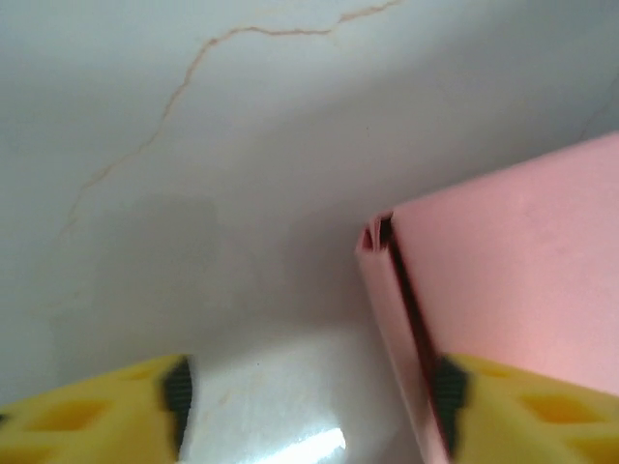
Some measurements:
Prompt: Locate the paper box and estimate the distance from the camera (cm). Don't guess: give "none" if it isn't shown.
Response: [504, 260], 12.4 centimeters

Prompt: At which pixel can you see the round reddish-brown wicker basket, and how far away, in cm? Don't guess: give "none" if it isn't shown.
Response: none

Prompt: Work out how far point [154, 220] is from the camera's viewpoint. [cm]
Response: 10.4 centimeters.

